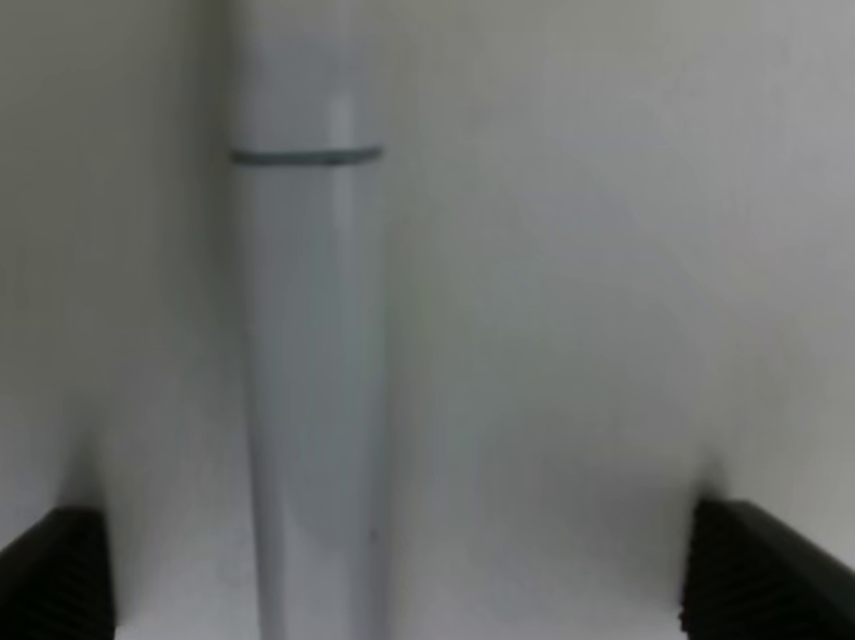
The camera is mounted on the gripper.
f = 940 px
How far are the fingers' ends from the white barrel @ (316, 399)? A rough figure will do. 3 centimeters.
